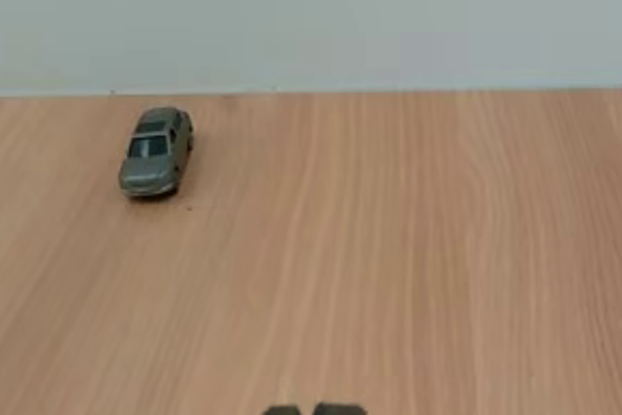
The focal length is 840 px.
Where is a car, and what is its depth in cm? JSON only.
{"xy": [164, 138], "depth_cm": 40.8}
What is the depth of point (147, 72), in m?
0.487
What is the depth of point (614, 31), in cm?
46.9
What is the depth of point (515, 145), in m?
0.437
